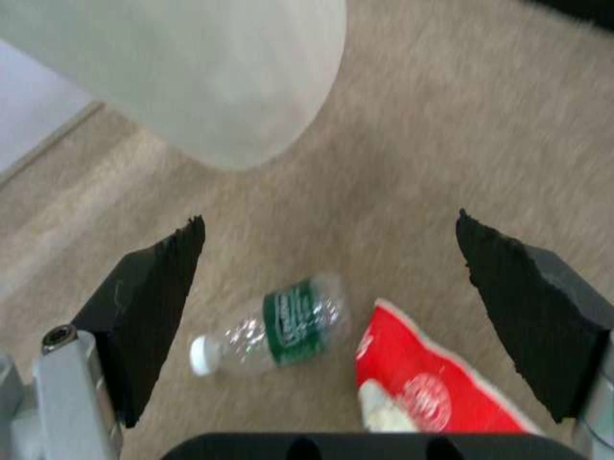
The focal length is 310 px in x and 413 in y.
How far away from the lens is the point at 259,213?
1.547ft

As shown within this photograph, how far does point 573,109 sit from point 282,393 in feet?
1.710

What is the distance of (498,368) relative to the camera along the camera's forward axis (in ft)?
1.101

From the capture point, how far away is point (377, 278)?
1.312 ft

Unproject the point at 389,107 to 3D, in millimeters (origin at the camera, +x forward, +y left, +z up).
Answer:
(537, -142, 160)

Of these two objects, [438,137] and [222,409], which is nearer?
[222,409]

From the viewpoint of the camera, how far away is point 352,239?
1.405ft

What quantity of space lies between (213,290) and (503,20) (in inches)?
24.31

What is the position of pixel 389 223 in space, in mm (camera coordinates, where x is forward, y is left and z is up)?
(432, -114, 8)

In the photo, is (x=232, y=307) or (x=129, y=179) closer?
(x=232, y=307)

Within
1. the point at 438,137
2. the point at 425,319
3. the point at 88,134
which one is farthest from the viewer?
the point at 88,134

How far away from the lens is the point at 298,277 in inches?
16.27

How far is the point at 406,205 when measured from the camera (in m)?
0.441

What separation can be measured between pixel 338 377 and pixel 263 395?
0.297 ft

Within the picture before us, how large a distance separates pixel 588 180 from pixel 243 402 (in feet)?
1.627

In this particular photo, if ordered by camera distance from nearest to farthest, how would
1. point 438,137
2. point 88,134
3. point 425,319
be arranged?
point 425,319, point 438,137, point 88,134

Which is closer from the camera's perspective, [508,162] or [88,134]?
[508,162]

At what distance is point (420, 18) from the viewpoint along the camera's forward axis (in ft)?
2.084

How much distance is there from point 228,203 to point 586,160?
1.678 ft

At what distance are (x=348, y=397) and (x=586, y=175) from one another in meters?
0.388

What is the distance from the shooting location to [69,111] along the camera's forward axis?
646mm

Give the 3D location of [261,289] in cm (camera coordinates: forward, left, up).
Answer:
(41.4, 6.0, -5.8)

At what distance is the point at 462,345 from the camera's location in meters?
0.351
